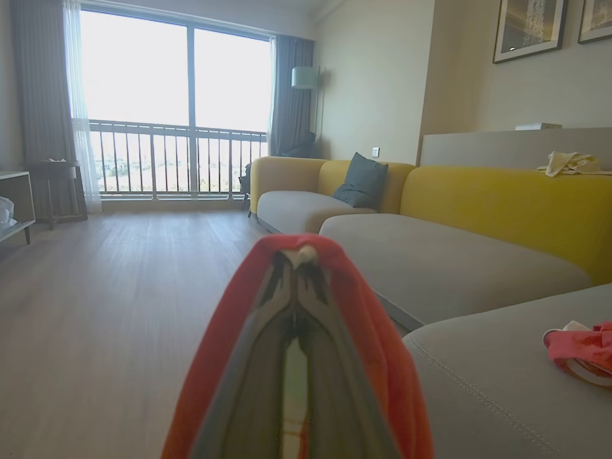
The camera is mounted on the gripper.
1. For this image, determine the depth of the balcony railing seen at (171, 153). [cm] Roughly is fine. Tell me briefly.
The z-distance from the camera to the balcony railing seen at (171, 153) is 327cm.
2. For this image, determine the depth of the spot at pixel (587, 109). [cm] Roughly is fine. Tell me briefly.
The z-distance from the camera to the spot at pixel (587, 109) is 155cm.
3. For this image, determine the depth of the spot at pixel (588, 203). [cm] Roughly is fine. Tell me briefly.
The z-distance from the camera to the spot at pixel (588, 203) is 109cm.
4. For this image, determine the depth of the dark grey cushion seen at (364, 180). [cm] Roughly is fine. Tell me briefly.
The z-distance from the camera to the dark grey cushion seen at (364, 180) is 210cm.
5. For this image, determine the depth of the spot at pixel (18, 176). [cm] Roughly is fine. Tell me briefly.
The z-distance from the camera to the spot at pixel (18, 176) is 188cm.
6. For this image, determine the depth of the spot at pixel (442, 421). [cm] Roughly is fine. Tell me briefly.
The z-distance from the camera to the spot at pixel (442, 421) is 51cm.
